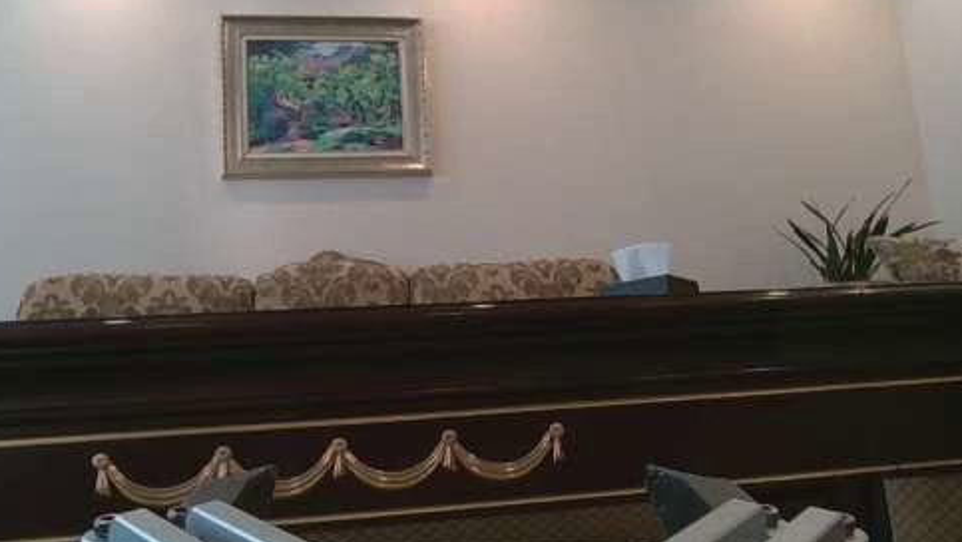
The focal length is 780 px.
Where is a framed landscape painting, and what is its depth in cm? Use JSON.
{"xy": [321, 92], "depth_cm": 306.0}
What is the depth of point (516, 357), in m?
0.782
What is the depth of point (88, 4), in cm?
300.2
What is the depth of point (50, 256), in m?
2.822
